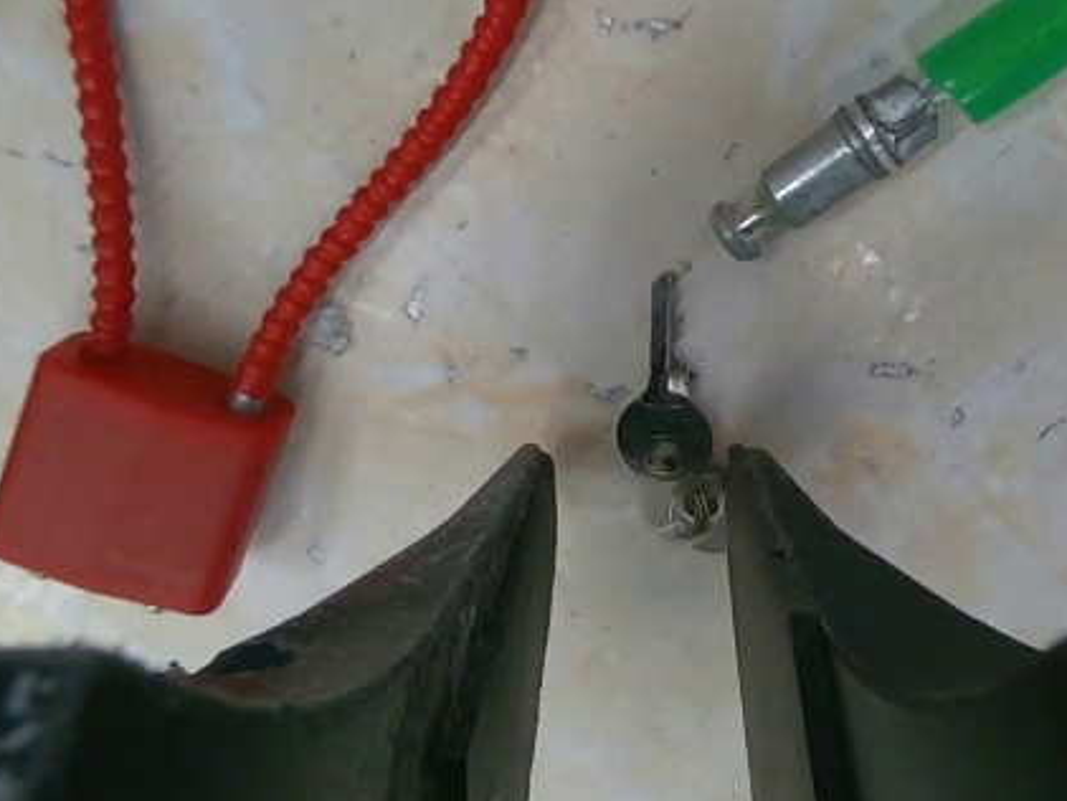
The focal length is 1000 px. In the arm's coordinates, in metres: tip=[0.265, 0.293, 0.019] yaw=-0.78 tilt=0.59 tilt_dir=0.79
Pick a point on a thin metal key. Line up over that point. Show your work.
Thin metal key: pixel (662, 434)
Going straight down, the gripper lands at: (646, 459)
Offset right in the image ≈ 0.003 m
Offset up in the image ≈ 0.004 m
Image right, in the arm's axes = (cos(yaw), sin(yaw)) = (cos(-0.78), sin(-0.78)) = (0.711, -0.703)
Image up, in the arm's axes = (-sin(yaw), cos(yaw)) = (0.703, 0.711)
Move = offset right × image right + offset up × image up = 0.003 × (0.711, -0.703) + 0.004 × (0.703, 0.711) = (0.005, 0.001) m
Target = tip + move = (0.265, 0.293) + (0.005, 0.001) = (0.270, 0.294) m
Distance to move = √(0.005² + 0.001²) = 0.005 m
Lined up before moving (within 0.02 m)? 0.005 < 0.02, so yes
